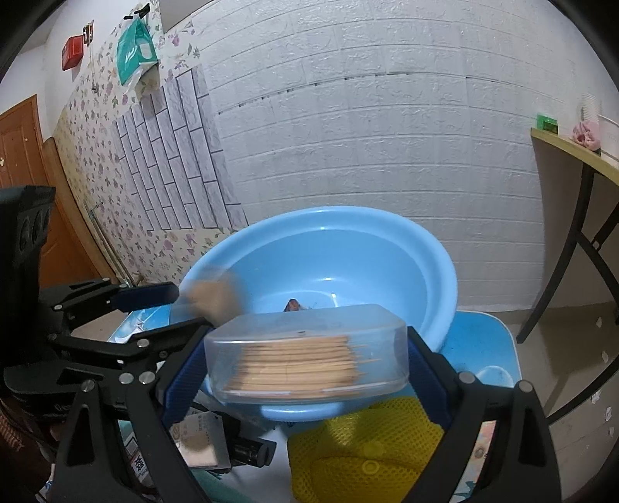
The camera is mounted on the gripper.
Out of pixel 442,366 and pixel 283,438, which one is the farther away?
Answer:
Pixel 283,438
Please tell me the depth of pixel 380,288 as seen from the camera. (in inches)
Answer:
10.5 inches
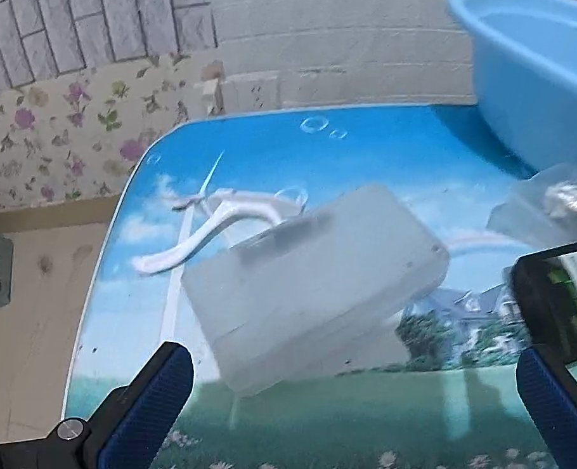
Out of pixel 388,381 and pixel 370,79, which one is the farther away?
Answer:
Pixel 370,79
Please tell me the depth of pixel 450,92 as seen from the camera. (in inches)
Answer:
28.4 inches
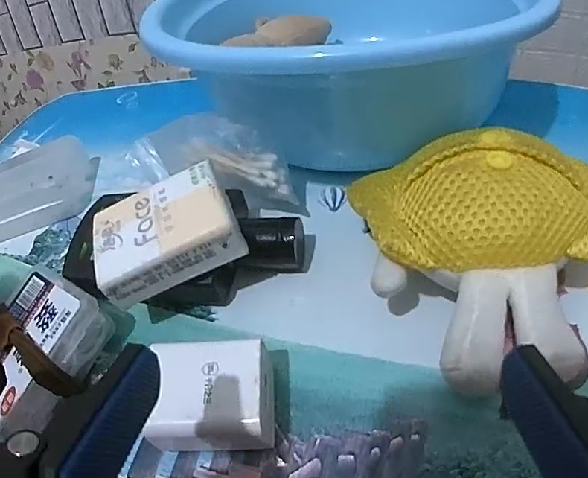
Out of pixel 53,196 and pixel 173,434, which one is the farther away?
Answer:
Pixel 53,196
Please tell me the depth of pixel 324,427 as seen from the camera. (in inches)
Answer:
6.3 inches
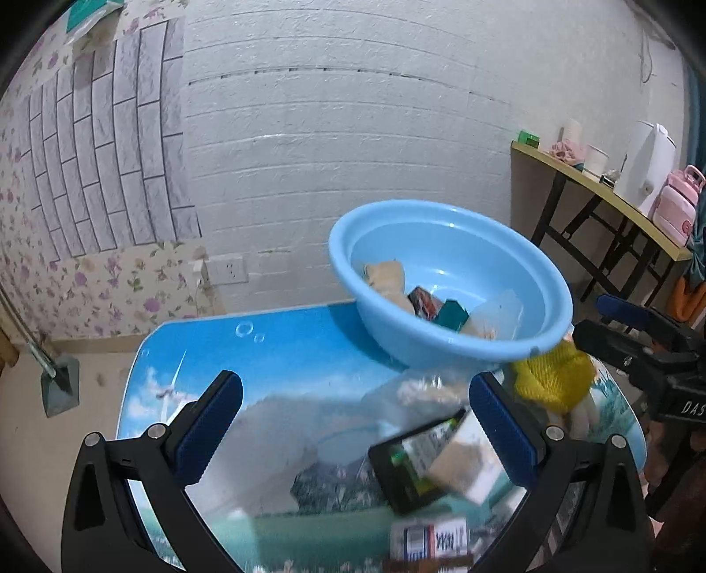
Out of pixel 327,473 and pixel 340,107, which one is the farther away?
Answer:
Pixel 340,107
Please tell me the depth of pixel 260,396 as seen from the camera. (in inches)
Answer:
8.6 inches
